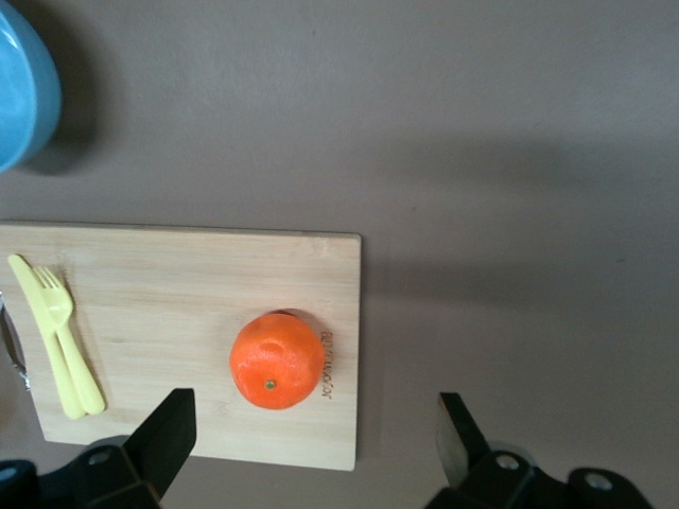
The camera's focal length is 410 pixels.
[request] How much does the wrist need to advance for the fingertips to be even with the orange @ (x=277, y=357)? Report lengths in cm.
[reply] About 14 centimetres.
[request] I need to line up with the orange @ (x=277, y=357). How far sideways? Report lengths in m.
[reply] 0.04 metres to the left to line up with the orange @ (x=277, y=357).
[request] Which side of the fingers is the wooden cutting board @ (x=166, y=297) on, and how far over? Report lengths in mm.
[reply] I'd say 145 millimetres to the left.
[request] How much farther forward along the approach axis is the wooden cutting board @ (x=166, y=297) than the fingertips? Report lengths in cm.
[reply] I'd say 20 centimetres.
